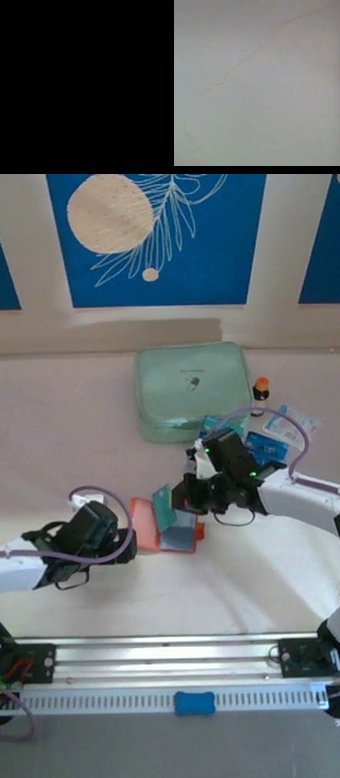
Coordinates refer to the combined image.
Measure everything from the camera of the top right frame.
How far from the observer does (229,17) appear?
112 mm

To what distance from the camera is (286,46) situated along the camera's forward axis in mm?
113

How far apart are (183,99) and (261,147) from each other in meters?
0.039

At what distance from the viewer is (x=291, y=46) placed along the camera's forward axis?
11.3 cm

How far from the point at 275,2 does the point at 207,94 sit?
5.3 cm

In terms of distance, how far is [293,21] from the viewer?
11.4 cm

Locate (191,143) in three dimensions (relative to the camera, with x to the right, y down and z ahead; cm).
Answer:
(-2.7, 2.5, 10.6)

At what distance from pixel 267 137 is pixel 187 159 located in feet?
0.112

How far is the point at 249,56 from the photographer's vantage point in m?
0.111

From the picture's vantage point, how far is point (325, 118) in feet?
0.363

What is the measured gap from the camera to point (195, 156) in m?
0.105

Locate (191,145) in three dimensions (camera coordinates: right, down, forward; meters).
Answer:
(-0.027, 0.026, 0.106)

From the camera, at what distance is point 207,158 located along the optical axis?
10.6 cm

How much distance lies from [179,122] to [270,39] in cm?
5.3
